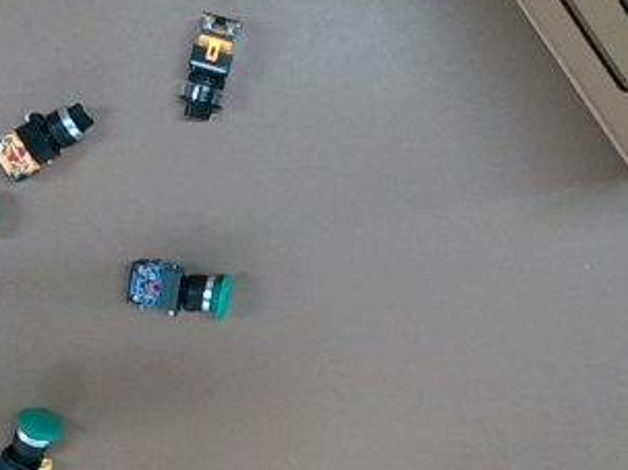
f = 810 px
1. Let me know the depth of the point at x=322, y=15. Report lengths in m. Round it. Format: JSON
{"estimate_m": 0.62}
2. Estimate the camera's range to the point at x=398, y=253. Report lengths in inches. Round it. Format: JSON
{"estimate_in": 26}
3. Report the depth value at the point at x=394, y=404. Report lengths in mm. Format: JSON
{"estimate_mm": 674}
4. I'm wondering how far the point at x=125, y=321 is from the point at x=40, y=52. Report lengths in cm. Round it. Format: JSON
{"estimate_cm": 22}
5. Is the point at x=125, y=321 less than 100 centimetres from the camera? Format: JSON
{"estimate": true}
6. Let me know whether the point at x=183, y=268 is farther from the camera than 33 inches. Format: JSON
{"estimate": false}
